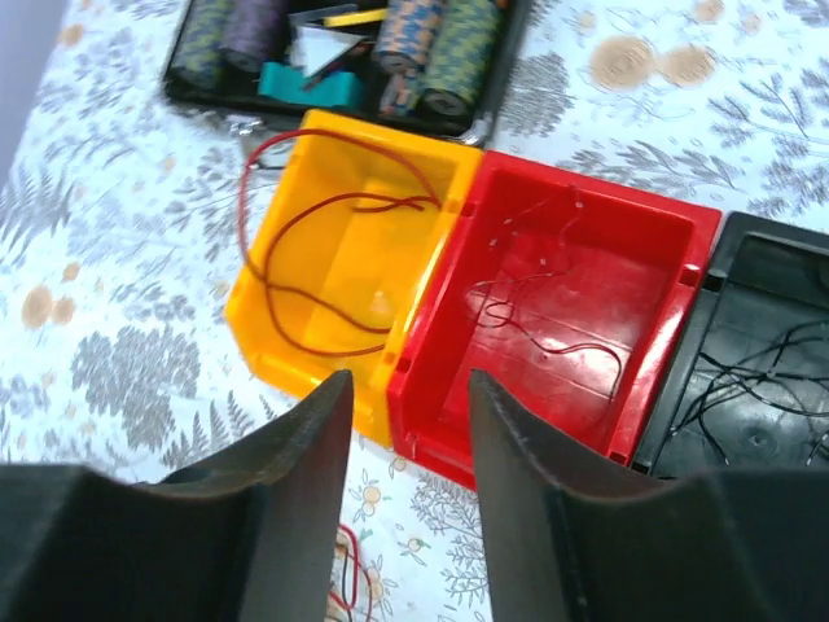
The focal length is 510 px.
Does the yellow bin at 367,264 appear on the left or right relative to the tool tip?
left
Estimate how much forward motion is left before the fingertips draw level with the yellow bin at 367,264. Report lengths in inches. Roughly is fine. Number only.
7
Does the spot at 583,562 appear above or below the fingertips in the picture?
below
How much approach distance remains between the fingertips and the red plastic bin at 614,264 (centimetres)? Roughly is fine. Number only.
14
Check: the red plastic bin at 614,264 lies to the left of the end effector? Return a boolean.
false
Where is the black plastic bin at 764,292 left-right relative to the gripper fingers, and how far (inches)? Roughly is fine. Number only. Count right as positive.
+8
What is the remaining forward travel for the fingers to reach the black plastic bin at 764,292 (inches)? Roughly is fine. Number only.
4
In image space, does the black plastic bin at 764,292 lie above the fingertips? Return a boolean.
true
